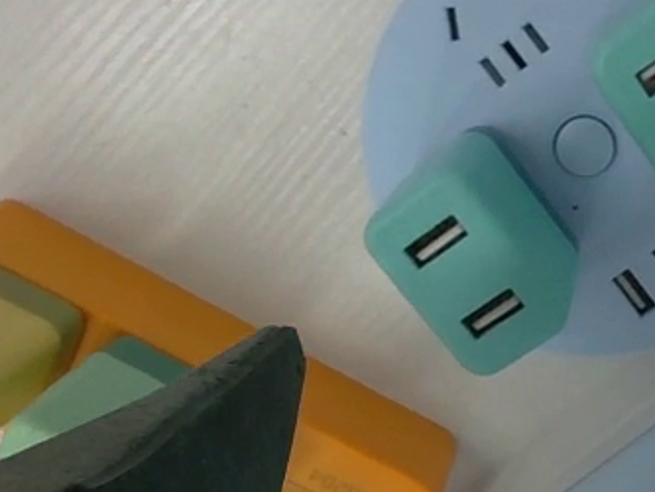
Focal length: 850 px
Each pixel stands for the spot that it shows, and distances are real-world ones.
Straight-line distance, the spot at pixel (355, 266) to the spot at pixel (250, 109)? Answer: approx. 2 inches
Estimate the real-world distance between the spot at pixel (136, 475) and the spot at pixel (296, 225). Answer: approx. 6 inches
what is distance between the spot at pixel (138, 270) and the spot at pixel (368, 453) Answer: approx. 3 inches
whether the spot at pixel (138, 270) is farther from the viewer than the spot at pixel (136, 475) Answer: yes
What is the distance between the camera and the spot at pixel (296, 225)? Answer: approx. 10 inches
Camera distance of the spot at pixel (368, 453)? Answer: approx. 9 inches
